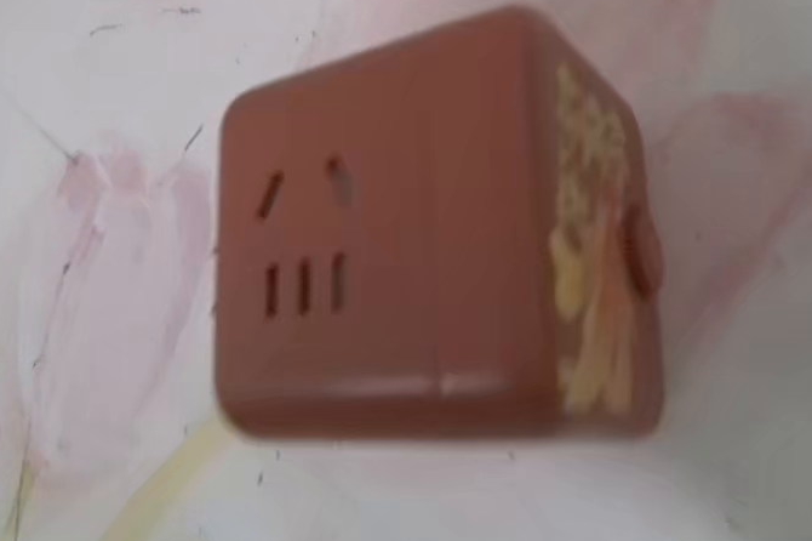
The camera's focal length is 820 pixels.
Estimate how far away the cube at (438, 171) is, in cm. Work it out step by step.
Real span ≈ 5.4 cm
Opposite edges: (438, 26), (438, 439)
Span in pixels = 439 − 26 = 413 px
Depth = focal length × real span / span in pixels = 820 × 5.4 / 413 = 10.7 cm
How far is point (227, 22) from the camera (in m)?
0.231
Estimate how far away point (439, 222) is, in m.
0.111
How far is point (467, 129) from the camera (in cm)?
11.0
